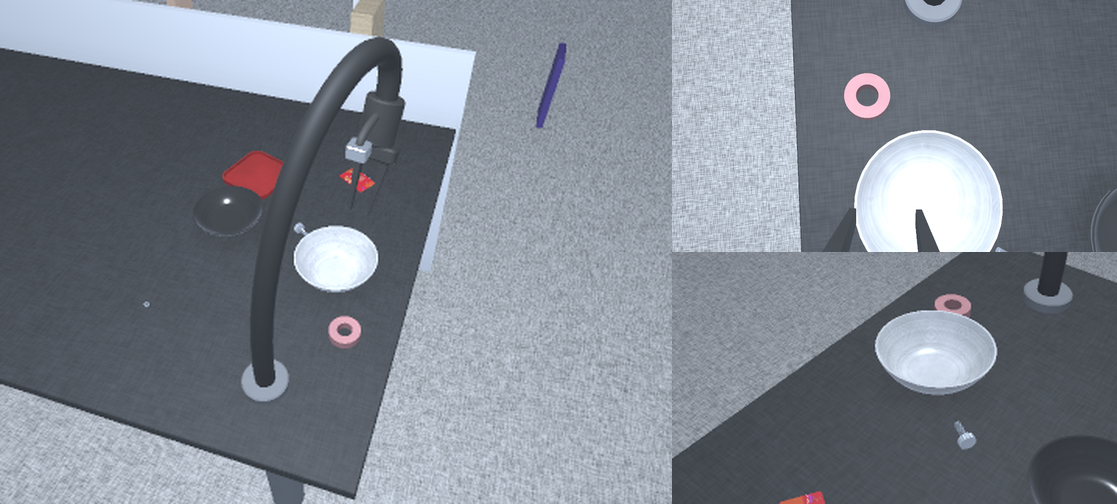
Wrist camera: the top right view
* **lens-to-bowl at 931,187 distance:** 37.5 cm
* **camera range to point 943,128:** 39.1 cm
* **lens-to-point 851,63 distance:** 39.7 cm
* **point 1054,59 camera depth:** 41.6 cm
* **depth of point 842,48:** 39.9 cm
* **measured depth of point 788,28:** 108.1 cm
* **Euclidean point 1042,243–the bowl at 931,187:** 18.0 cm
